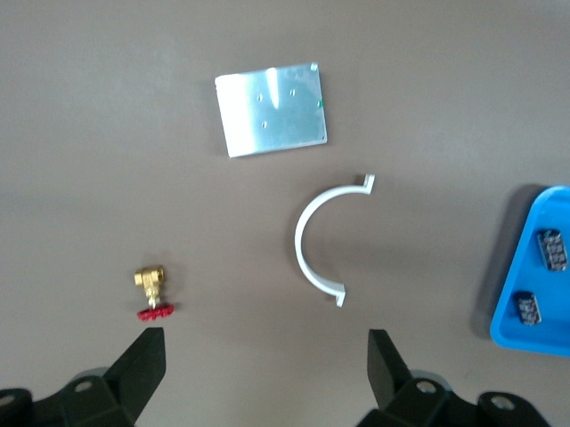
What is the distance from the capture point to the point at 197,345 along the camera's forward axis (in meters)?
0.548

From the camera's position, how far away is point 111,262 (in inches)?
20.10

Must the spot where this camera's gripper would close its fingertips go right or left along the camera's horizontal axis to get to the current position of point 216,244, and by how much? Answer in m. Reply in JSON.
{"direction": "left", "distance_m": 0.095}

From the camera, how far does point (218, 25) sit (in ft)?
1.471

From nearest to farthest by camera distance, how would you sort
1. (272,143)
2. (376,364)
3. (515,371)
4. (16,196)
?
(376,364)
(272,143)
(16,196)
(515,371)

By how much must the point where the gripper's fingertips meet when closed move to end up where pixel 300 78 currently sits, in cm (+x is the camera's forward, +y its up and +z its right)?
(26.7, 23.6, 2.6)

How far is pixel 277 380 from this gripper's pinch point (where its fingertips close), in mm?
457

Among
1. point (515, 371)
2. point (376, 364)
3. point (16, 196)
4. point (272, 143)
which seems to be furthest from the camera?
point (515, 371)

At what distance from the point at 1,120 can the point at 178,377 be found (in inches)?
17.84

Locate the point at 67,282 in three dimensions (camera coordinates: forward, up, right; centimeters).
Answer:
(51.3, -9.8, -33.1)

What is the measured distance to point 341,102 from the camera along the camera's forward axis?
18.84 inches

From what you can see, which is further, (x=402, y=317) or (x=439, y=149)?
(x=402, y=317)

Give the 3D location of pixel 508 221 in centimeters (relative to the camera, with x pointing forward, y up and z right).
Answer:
(53.1, -0.6, 34.3)

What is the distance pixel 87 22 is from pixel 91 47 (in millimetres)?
29

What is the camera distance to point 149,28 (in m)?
0.445

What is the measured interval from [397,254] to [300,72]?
0.303 meters

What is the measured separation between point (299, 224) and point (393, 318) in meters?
0.228

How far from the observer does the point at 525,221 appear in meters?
0.532

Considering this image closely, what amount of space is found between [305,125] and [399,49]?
17.3 cm

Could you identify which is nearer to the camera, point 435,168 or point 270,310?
point 435,168

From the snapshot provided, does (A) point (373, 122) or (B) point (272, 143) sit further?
(A) point (373, 122)

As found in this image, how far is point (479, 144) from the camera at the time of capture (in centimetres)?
50.2

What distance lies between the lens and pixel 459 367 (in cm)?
58.5

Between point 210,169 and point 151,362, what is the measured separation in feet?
1.239

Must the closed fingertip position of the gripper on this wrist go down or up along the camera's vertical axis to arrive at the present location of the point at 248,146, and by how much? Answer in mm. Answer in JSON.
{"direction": "up", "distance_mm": 154}

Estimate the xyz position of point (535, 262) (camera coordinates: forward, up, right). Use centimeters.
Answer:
(54.4, -7.2, 39.4)

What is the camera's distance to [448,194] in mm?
516
